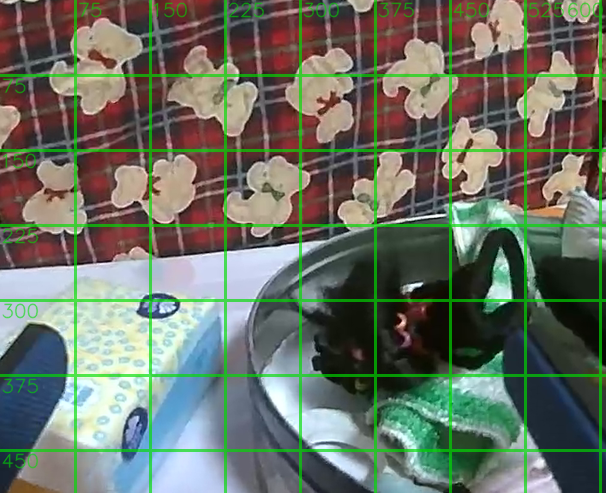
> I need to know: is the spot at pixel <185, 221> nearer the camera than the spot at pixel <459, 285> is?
no
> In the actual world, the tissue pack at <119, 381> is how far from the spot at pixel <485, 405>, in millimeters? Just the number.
149
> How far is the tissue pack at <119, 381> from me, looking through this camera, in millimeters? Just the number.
209
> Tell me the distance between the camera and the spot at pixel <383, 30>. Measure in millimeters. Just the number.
411
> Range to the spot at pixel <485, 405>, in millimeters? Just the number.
191
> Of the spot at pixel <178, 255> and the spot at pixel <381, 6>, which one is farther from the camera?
spot at pixel <178, 255>
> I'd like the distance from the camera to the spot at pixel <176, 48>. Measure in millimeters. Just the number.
373
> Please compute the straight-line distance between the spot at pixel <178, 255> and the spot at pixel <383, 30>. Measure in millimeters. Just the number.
270
